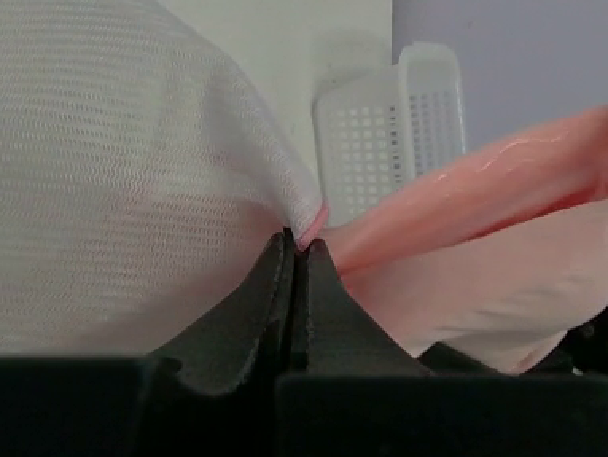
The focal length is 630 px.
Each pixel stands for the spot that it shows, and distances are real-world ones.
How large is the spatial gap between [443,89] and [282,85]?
283 mm

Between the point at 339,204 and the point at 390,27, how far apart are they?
35.8 centimetres

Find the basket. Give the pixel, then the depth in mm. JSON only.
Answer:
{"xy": [382, 128], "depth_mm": 553}

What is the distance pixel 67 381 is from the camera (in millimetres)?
34

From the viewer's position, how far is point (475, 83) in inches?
33.05

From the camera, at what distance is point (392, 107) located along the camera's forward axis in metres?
0.540

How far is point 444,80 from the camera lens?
0.740 meters

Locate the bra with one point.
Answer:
[521, 217]

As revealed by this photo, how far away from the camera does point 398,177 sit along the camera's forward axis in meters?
0.554

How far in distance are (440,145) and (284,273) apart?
68.6 cm

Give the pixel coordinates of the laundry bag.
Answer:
(11, 152)

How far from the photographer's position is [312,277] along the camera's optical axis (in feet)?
0.372

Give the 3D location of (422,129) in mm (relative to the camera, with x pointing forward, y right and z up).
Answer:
(773, 149, 124)

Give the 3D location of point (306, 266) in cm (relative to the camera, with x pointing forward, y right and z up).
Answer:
(12.1, 0.1, -0.7)

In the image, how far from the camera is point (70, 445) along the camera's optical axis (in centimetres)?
3.2

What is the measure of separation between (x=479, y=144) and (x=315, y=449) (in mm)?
841

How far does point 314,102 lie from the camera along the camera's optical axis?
60.6 centimetres
